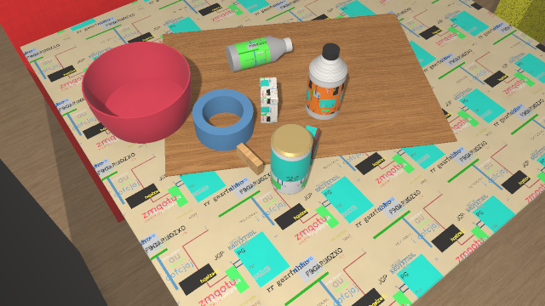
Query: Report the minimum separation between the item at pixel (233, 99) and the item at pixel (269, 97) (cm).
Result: around 1.5 centimeters
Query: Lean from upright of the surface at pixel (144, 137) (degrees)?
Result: around 12 deg
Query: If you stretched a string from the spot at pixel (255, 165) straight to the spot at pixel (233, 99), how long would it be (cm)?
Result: around 14.6 centimeters
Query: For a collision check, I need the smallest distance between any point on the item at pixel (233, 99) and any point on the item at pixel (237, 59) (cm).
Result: around 7.9 centimeters
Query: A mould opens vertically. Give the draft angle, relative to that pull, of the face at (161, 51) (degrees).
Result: around 3 deg
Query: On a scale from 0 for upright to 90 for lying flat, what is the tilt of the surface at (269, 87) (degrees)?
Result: around 90 deg
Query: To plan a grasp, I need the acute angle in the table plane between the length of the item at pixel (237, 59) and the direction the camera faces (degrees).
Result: around 68 deg
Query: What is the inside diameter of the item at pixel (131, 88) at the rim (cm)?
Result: around 18.9 centimeters
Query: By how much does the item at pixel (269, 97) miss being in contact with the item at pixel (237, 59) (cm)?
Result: around 8.5 centimeters
